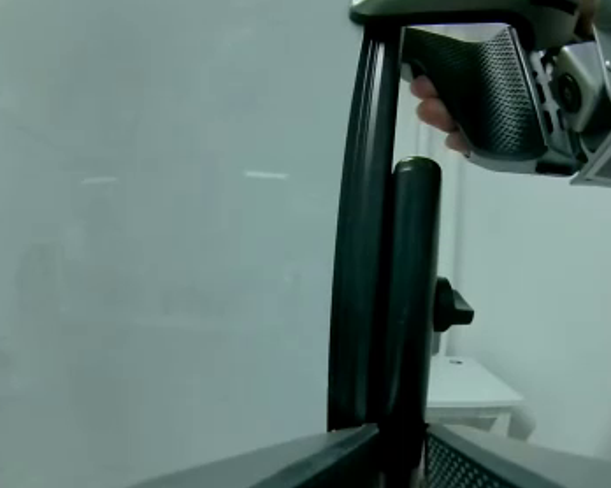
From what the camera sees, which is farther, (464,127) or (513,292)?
(513,292)

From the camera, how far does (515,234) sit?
96.5 cm

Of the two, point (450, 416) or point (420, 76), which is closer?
point (420, 76)

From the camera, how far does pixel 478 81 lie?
4.37 inches

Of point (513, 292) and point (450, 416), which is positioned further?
point (513, 292)

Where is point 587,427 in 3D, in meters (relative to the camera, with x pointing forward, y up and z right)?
(0.361, -0.534, 0.795)

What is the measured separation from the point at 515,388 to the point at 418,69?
1.219 meters

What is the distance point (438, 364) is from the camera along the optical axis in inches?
43.14

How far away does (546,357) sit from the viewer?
0.623 metres

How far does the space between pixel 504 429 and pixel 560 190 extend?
0.947 metres

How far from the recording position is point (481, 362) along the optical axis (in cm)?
105.8

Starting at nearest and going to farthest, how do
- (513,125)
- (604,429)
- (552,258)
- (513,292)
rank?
(513,125) < (604,429) < (552,258) < (513,292)

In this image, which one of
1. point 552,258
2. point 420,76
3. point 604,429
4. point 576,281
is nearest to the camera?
point 420,76

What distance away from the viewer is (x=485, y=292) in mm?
1147

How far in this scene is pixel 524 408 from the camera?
26.25 inches

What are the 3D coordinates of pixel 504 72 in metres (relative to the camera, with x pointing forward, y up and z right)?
(0.102, 0.095, 0.092)

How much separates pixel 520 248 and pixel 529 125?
1154mm

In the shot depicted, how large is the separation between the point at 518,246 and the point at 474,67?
3.862ft

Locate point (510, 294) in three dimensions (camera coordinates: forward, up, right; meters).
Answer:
(0.931, -0.202, 0.902)

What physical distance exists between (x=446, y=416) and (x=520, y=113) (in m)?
0.923

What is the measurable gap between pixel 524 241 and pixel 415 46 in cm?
115.7

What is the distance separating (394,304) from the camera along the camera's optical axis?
105 millimetres

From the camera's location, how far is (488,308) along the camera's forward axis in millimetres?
1089
